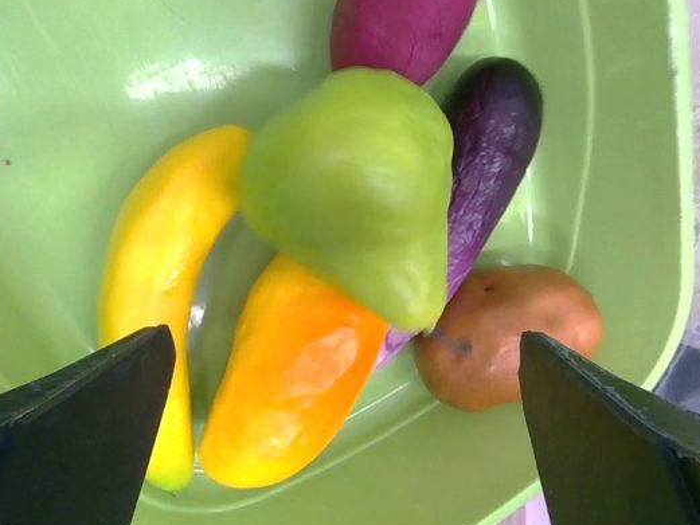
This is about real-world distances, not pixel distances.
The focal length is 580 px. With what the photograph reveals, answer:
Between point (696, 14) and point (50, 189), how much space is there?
13.60 inches

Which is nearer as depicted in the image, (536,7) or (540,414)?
(540,414)

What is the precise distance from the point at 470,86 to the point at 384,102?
0.09 meters

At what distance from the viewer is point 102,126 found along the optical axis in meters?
0.22

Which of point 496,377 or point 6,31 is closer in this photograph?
point 6,31

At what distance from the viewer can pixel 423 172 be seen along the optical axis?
17.3 centimetres

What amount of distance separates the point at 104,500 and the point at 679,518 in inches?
3.91

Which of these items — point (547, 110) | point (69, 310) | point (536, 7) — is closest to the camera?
point (69, 310)

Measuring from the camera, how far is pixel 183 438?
0.774ft

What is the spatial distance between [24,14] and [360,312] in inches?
6.16

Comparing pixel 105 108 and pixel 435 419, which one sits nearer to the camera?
pixel 105 108

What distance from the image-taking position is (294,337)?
22.0cm

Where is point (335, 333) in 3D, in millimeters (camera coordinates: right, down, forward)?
(-5, 27, 221)

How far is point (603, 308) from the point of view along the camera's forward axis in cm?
29.7

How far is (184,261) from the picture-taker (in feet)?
0.68

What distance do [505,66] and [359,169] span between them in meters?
0.12

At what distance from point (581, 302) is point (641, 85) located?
10.0cm

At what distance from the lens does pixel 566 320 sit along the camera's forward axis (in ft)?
0.86

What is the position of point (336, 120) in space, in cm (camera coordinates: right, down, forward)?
(-0.4, -4.3, 17.3)

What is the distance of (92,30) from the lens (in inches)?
8.09

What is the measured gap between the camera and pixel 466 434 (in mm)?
287

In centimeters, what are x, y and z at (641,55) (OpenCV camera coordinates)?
(11.9, -8.4, 22.8)

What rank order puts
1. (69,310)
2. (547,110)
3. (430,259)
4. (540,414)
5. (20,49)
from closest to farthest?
(540,414), (430,259), (20,49), (69,310), (547,110)
